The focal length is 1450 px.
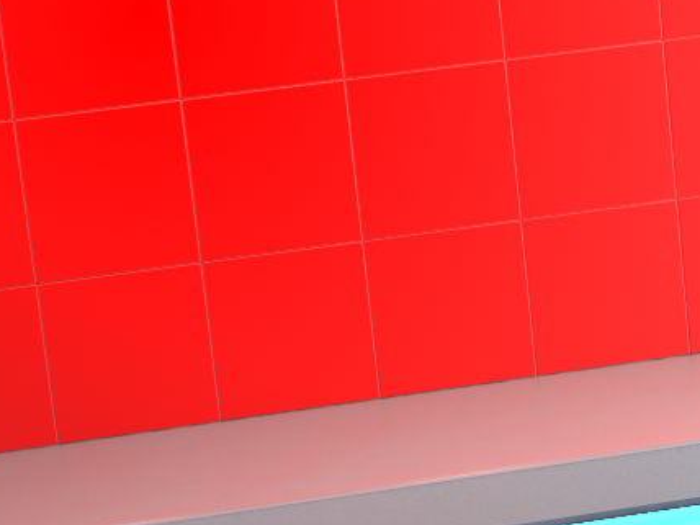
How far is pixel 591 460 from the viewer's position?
3.83m

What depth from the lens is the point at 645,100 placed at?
452cm

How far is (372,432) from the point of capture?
4234 millimetres

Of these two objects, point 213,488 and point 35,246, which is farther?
point 35,246

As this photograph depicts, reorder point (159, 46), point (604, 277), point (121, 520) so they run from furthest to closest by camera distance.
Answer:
point (604, 277) → point (159, 46) → point (121, 520)

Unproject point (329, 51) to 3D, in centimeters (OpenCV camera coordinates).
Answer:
(-6, -64, 435)

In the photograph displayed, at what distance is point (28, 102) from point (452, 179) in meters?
1.31

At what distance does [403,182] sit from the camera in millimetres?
4455

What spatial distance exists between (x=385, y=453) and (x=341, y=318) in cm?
60

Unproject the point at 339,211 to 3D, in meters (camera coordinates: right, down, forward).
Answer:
(-0.03, -0.16, 4.44)

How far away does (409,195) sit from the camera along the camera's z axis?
446cm

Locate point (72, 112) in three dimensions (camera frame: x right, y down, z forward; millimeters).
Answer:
(-827, -448, 4277)

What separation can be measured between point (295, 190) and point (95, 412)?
91 cm

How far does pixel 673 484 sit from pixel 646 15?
147 centimetres

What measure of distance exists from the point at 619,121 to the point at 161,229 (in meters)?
1.45

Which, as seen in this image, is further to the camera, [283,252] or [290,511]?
[283,252]

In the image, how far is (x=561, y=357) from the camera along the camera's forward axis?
4.62 metres

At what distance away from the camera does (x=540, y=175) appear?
4513 millimetres

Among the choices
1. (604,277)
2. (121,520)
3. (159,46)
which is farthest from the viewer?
(604,277)

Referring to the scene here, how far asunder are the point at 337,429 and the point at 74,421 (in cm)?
82

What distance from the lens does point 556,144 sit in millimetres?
4502

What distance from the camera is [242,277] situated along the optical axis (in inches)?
175

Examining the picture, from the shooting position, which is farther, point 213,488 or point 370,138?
point 370,138
